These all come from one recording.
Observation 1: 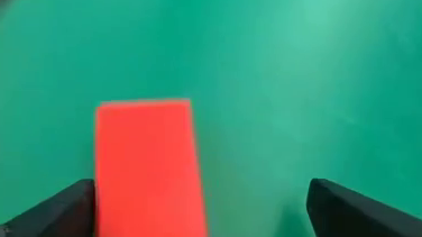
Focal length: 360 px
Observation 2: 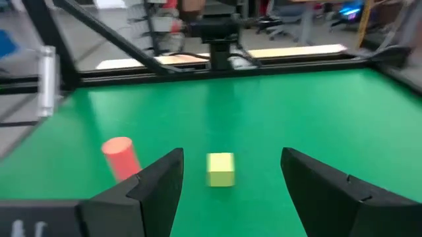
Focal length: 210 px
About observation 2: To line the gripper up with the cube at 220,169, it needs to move 0.2 cm to the left.
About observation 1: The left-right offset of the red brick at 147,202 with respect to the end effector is 1.6 cm to the left.
